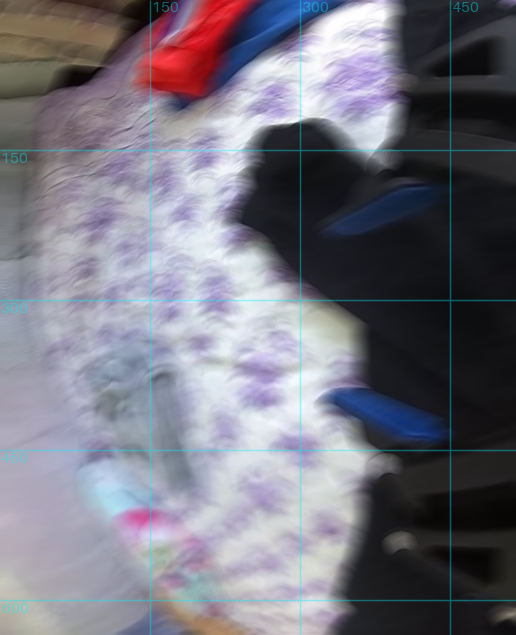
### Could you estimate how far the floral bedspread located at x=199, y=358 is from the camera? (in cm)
33 cm

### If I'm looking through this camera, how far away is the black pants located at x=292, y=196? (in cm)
19 cm

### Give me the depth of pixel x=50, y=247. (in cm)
48 cm

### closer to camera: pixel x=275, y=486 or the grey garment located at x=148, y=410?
Pixel x=275, y=486

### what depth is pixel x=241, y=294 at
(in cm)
26 cm

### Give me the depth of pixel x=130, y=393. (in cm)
37 cm

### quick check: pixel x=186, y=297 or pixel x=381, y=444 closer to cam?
Pixel x=381, y=444

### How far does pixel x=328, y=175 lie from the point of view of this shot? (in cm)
16 cm

